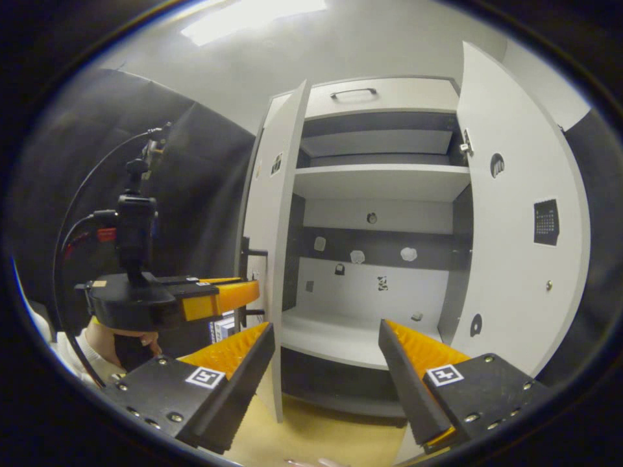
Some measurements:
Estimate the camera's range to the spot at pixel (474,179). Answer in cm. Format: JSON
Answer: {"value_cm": 25.5}
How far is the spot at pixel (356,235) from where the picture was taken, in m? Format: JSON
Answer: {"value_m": 0.681}
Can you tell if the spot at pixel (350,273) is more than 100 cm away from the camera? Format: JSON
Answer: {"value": false}
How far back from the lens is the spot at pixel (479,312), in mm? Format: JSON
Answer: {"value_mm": 195}
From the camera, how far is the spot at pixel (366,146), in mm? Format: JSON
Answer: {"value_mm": 573}
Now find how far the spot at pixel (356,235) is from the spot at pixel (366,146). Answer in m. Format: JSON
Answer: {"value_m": 0.332}
